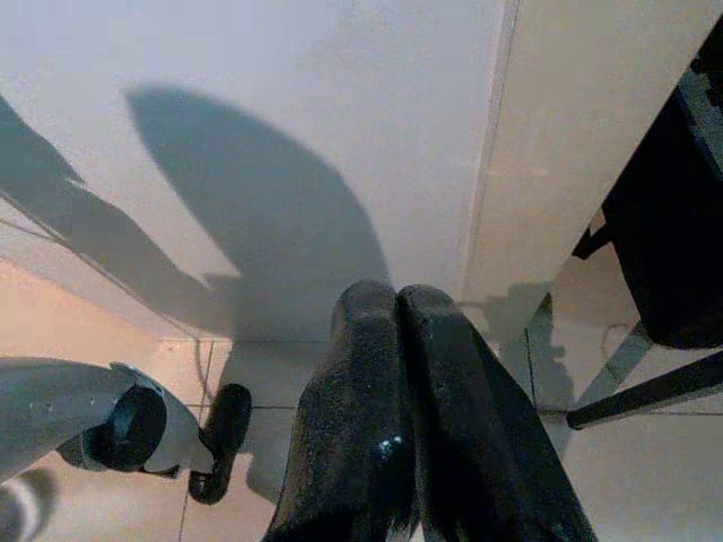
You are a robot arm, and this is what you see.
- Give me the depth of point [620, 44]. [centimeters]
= 22.6
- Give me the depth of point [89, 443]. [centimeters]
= 42.5
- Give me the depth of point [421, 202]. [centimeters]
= 37.3
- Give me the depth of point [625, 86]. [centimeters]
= 24.9
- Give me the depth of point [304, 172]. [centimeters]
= 34.5
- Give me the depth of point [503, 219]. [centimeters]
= 38.7
